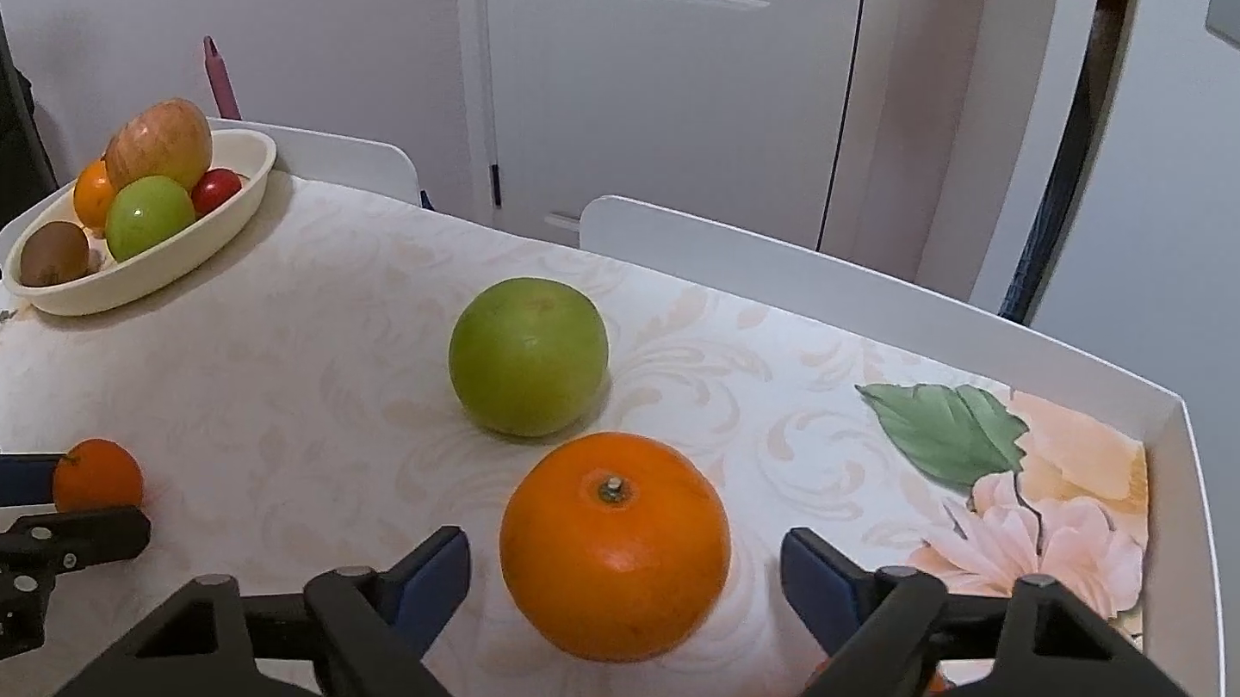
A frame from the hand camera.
The depth of the green apple at 150,208 is 25.3 centimetres.
Seen from the camera, the big orange at 614,546 lies at a depth of 13.9 centimetres.
Edge to edge, the big orange at 614,546 spans 5.5 centimetres.
In the real scene, the green apple at 150,208 and the big orange at 614,546 are separated by 29.1 centimetres, point to point.
